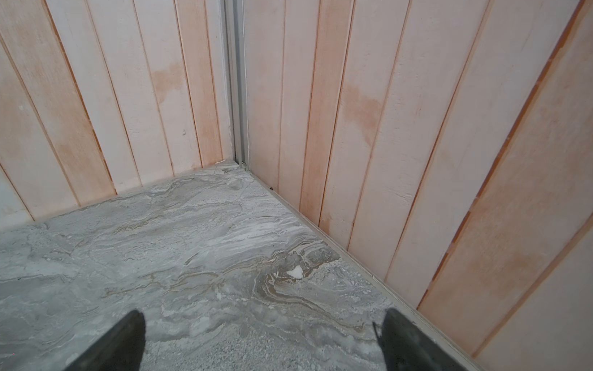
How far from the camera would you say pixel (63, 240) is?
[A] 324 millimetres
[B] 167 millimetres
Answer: A
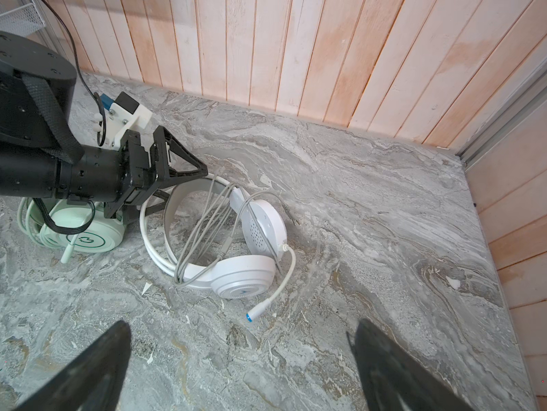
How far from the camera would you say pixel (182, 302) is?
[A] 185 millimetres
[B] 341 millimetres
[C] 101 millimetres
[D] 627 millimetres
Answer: B
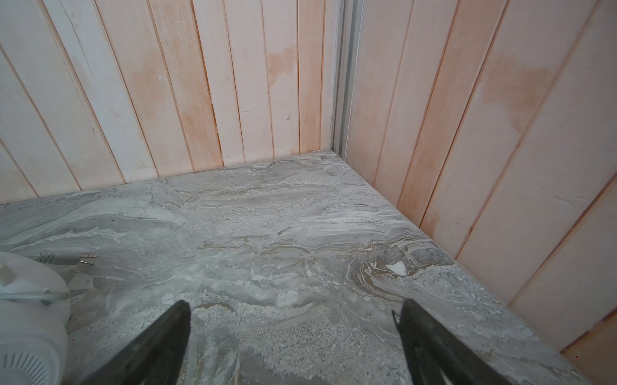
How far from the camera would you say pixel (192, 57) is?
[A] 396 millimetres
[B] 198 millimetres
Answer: A
